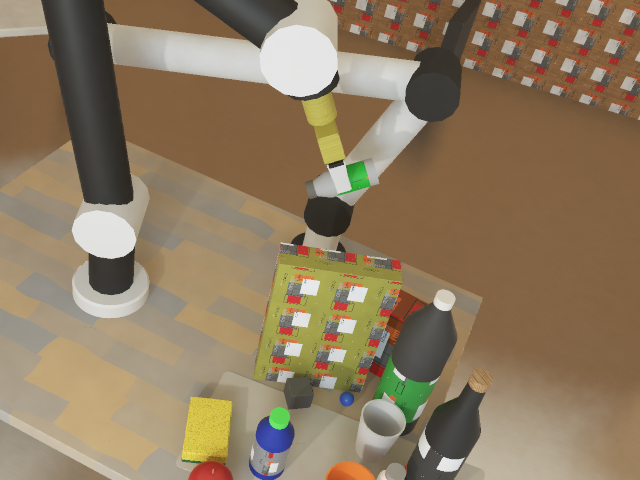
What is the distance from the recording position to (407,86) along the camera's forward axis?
4.039 feet

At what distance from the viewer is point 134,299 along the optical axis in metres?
1.350

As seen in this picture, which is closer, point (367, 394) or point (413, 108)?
point (413, 108)

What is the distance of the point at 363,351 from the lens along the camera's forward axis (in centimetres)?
125.9

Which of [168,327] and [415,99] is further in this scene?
[168,327]

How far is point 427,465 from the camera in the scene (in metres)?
1.115

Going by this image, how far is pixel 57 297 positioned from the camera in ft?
4.467

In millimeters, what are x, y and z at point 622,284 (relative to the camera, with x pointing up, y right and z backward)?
(-170, 1158, -2789)

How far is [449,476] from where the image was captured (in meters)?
1.121

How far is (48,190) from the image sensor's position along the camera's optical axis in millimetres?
1576

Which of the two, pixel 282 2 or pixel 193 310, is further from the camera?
pixel 193 310

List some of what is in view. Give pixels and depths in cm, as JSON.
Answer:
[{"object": "cube", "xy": [298, 392], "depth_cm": 125.7}]

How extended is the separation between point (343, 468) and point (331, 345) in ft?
0.694

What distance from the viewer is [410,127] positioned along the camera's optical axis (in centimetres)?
129.2

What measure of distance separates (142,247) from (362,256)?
1.788 feet

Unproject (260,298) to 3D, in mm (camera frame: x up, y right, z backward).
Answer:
(-117, -119, -1462)

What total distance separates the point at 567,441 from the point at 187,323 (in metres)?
1.345

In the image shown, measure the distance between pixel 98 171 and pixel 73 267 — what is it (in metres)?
0.338
